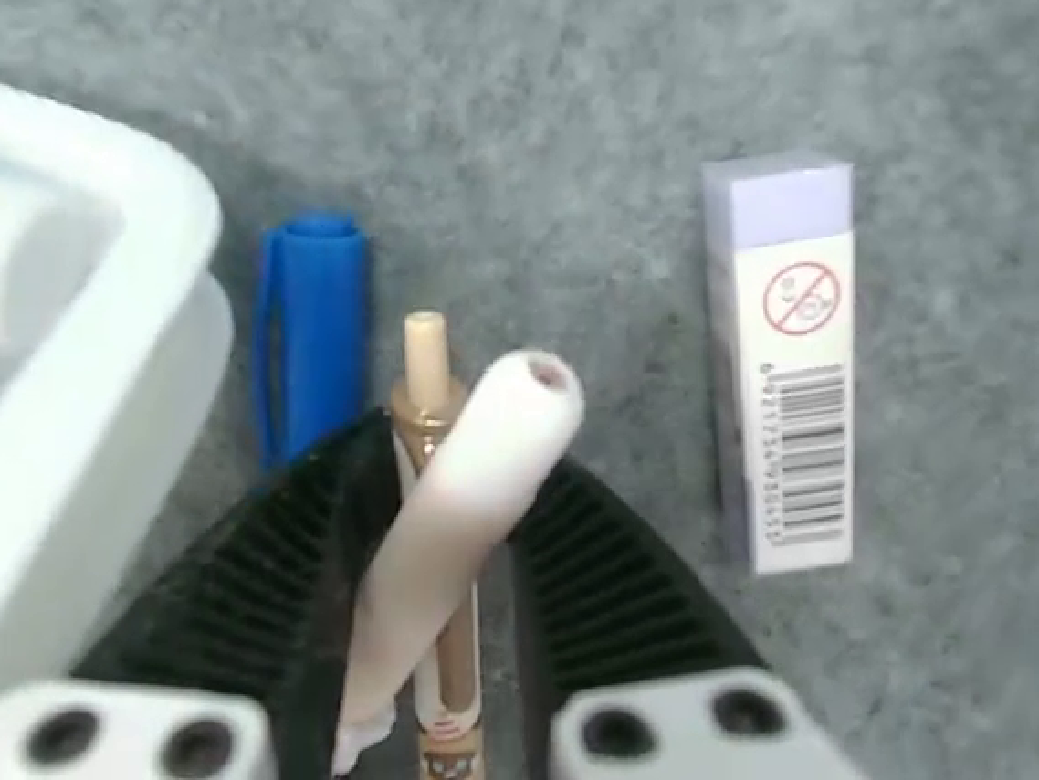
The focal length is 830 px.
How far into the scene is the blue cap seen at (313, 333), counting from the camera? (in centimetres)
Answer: It's 11.7 centimetres away.
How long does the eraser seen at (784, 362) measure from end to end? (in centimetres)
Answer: Estimated 6.0 centimetres.
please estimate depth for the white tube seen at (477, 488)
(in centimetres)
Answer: The white tube seen at (477, 488) sits about 10.0 centimetres away.
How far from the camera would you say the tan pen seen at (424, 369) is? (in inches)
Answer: Around 4.6 inches.
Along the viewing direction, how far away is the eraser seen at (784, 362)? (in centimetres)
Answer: Its depth is about 11.1 centimetres.
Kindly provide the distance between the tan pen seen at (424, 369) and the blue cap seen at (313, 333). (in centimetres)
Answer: I'd say 1.6 centimetres.
